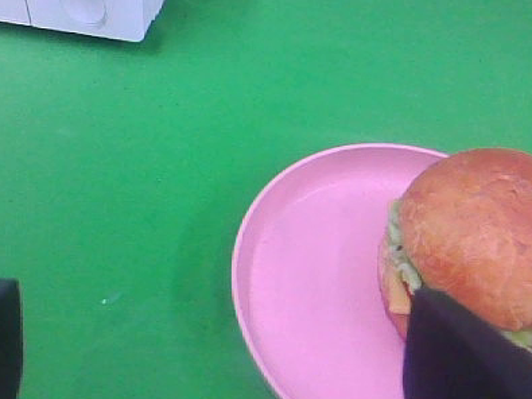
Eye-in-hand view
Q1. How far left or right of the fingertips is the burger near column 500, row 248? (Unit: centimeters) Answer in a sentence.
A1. To be in line with the burger near column 500, row 248, the fingertips should slide 12.3 cm right.

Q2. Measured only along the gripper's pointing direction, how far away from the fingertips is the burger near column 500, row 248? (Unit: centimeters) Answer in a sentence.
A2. In the pointing direction, the distance still to close between the jaws and the burger near column 500, row 248 is 15.4 cm.

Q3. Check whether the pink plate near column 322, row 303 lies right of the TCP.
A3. Yes

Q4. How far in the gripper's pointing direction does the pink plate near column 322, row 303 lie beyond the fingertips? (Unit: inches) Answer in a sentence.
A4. Counting only the direction the gripper points, the pink plate near column 322, row 303 is ahead of the jaw tips by 8.9 in.

